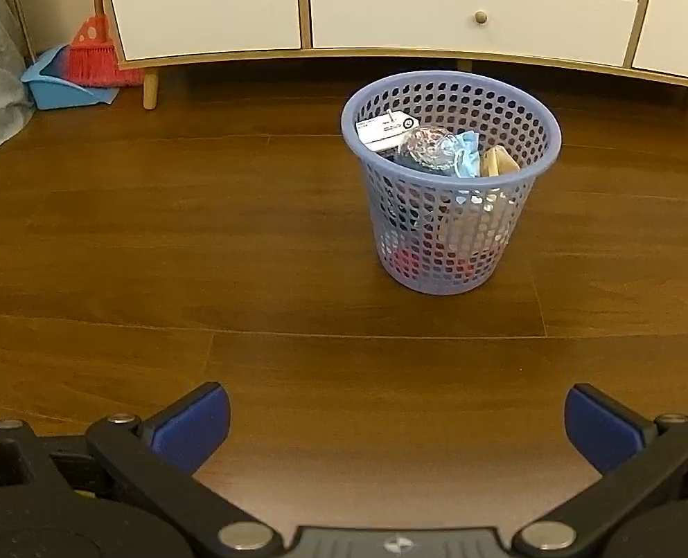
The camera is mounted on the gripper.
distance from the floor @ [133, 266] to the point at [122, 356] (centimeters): 15.7
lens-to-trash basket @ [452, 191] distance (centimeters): 48.0
